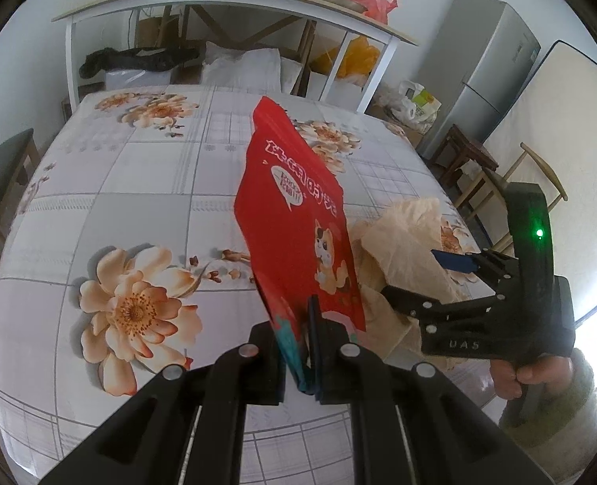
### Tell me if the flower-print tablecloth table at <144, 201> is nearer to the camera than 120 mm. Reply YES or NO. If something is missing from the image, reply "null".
NO.

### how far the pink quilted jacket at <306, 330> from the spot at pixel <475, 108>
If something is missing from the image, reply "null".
null

